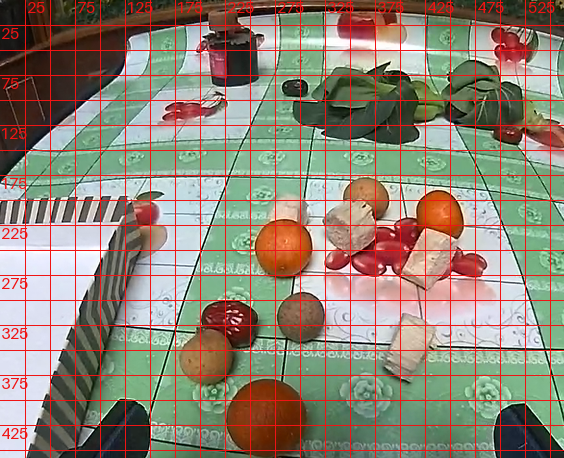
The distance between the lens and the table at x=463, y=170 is 31 centimetres.
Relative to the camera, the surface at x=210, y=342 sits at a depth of 17 centimetres.
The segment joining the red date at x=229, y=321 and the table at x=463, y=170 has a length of 23 centimetres.
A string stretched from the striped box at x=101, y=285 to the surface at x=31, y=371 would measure 6 centimetres.
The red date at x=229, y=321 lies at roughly 19 centimetres from the camera.
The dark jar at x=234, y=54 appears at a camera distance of 45 centimetres.
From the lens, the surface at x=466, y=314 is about 20 centimetres away.
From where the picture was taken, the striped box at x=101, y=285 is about 20 centimetres away.
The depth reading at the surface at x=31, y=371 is 18 centimetres.
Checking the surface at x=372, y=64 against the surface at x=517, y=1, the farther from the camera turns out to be the surface at x=517, y=1.
